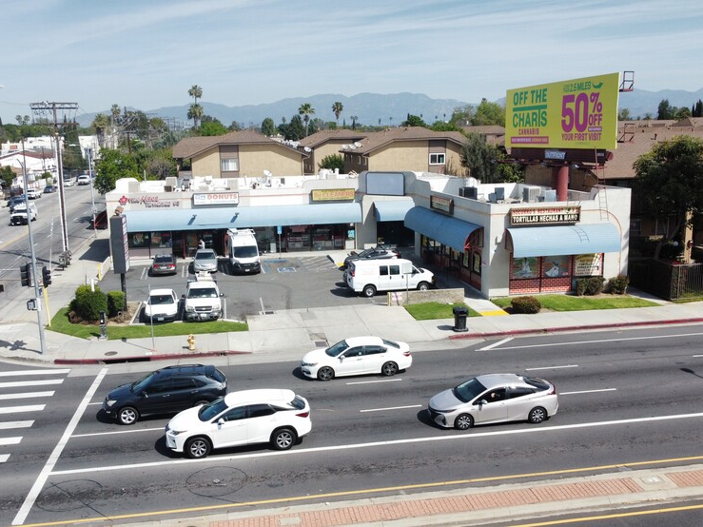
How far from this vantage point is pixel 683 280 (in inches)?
1391

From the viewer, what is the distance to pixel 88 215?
7772cm

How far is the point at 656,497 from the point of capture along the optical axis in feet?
49.1

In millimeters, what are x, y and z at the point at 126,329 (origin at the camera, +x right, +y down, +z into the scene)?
(-10787, 3164, 30342)

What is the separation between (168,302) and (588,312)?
831 inches

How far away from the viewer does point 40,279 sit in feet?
129

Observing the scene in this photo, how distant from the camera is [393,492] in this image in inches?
603

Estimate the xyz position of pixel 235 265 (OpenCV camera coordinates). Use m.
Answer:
(-7.74, 0.16, 42.61)

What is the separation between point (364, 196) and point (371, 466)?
3467 centimetres

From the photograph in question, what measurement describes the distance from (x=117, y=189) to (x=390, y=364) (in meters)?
32.8

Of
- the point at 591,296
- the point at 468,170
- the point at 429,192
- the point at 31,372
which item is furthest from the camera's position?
the point at 468,170

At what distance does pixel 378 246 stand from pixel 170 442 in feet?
111

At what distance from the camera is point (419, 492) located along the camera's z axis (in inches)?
604

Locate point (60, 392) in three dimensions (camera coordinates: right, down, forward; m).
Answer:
(-10.53, 4.66, 22.83)

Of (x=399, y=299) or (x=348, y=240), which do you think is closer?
(x=399, y=299)

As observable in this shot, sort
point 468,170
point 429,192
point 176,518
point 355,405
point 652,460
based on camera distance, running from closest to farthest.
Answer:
point 176,518 < point 652,460 < point 355,405 < point 429,192 < point 468,170

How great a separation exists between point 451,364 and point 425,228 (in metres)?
18.0

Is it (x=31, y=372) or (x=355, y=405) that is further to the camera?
(x=31, y=372)

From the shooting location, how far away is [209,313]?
31.7 meters

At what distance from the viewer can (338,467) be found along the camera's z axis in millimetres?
16674

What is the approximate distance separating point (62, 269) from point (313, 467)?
35606 millimetres

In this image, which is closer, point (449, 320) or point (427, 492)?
point (427, 492)

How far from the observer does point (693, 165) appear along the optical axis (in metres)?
36.9
